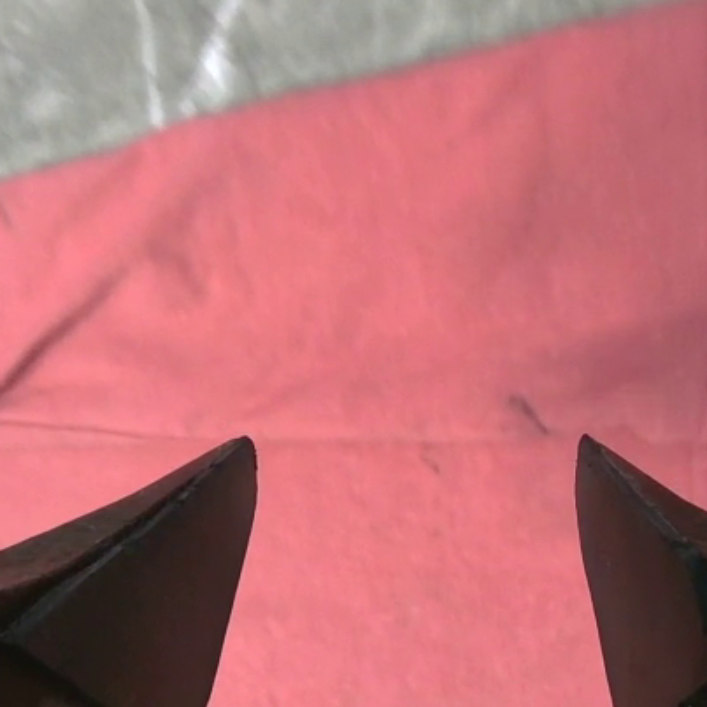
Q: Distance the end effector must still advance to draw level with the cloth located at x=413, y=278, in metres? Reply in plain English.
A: Roughly 0.086 m.
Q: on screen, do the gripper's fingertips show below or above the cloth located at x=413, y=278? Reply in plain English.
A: In the image, the gripper's fingertips are below the cloth located at x=413, y=278.
